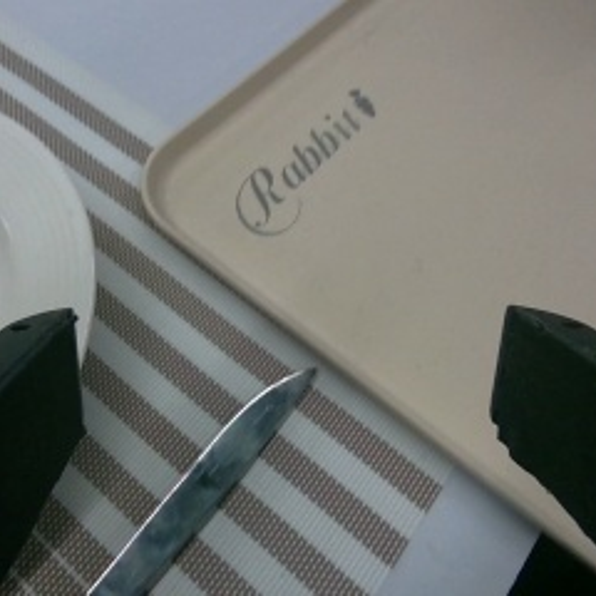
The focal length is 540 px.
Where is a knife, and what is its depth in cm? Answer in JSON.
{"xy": [217, 478], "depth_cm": 18.8}
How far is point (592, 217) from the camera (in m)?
0.243
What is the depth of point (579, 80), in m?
0.283
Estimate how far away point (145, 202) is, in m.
0.227
